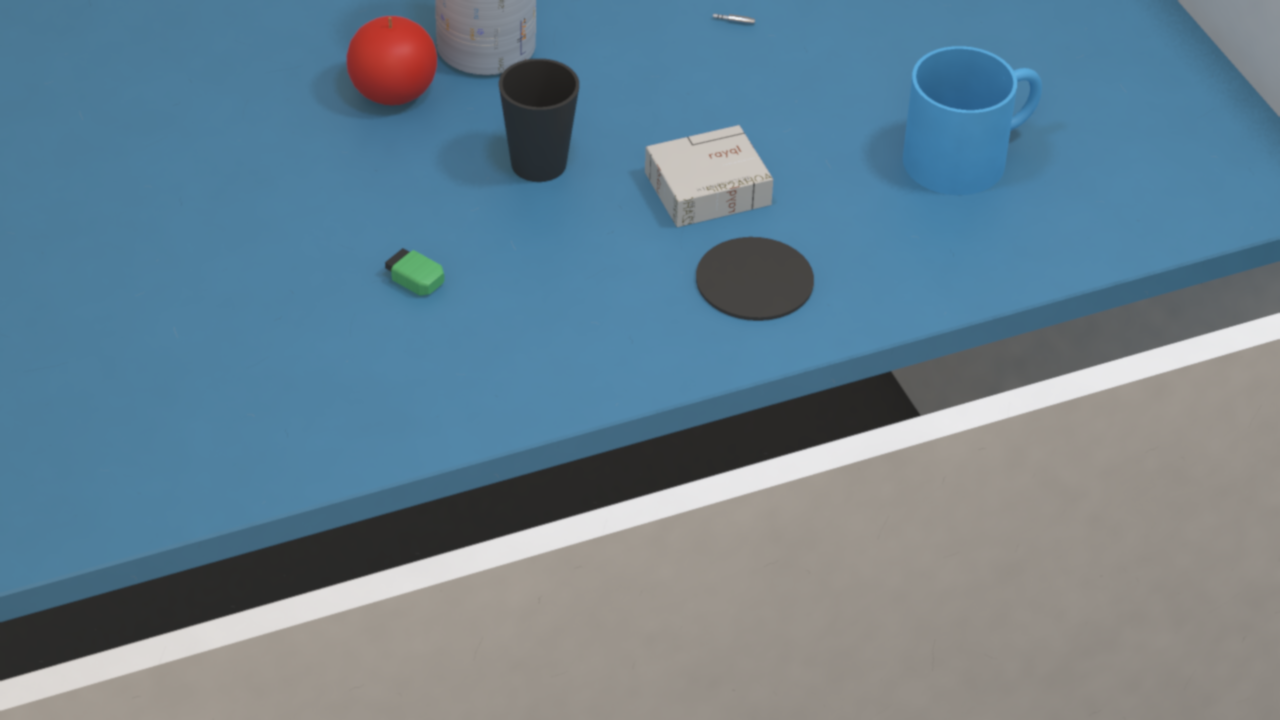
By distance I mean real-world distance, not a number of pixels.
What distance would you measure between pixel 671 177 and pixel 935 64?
24.0 cm

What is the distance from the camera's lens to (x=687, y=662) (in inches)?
72.32

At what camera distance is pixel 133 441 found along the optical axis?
7.206ft

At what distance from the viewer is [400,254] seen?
91.77 inches

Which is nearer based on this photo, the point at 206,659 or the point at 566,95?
the point at 206,659

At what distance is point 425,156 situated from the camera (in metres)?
2.436

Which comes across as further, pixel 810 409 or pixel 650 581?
pixel 810 409

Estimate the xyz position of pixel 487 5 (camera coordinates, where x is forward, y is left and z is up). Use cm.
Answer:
(245.4, 12.7, 29.4)

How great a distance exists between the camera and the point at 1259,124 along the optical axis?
2.495 meters

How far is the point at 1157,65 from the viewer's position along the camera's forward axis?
8.360ft

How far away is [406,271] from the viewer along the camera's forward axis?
2.313m

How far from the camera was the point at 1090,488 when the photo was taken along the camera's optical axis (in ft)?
6.176

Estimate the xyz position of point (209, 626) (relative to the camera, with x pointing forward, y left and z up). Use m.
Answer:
(1.663, 0.242, -0.150)

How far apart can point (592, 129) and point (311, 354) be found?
34.7 centimetres

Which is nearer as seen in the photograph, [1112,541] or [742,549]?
[742,549]

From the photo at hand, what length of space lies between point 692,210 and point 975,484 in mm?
602

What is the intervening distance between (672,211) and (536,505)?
973 mm

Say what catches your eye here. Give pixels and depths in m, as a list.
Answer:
- coaster (754, 278): 2.336 m
- mug (963, 118): 2.363 m
